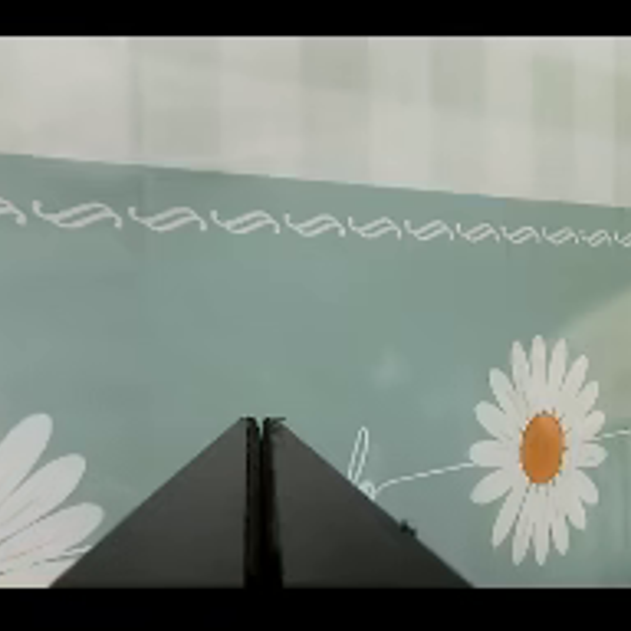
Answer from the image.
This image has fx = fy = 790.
quick check: the spot at pixel (195,353) or the spot at pixel (399,369) closer to cam? Return JSON.
=> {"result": "spot at pixel (195,353)"}
please estimate depth for the spot at pixel (251,389)
In centimetres, please. Return JSON.
=> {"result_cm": 31}
From this vantage point, how far off is the spot at pixel (87,303) (centimetres)? Return JSON.
=> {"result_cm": 27}
